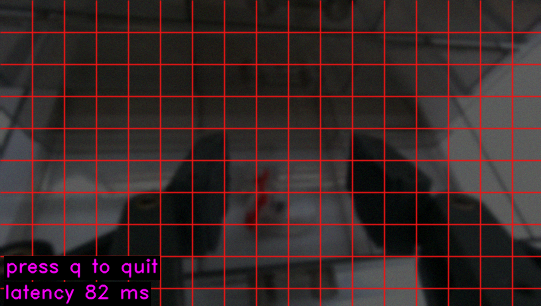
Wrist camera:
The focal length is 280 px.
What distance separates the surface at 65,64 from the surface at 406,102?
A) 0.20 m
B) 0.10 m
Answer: A
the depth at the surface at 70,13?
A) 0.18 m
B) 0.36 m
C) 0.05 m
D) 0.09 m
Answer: D
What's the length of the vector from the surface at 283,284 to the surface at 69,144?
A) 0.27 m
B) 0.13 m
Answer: B
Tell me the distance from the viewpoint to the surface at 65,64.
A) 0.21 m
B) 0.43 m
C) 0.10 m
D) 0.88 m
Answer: C
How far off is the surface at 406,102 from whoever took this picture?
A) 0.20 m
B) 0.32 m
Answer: A
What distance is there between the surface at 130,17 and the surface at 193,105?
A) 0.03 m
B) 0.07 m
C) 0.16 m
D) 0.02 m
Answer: B
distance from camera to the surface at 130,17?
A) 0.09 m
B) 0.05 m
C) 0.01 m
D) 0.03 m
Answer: A
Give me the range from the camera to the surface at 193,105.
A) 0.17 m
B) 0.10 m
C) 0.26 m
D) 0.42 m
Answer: A
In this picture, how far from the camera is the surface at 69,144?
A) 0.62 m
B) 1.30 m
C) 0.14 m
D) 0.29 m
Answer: C
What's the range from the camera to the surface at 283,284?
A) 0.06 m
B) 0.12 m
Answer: B
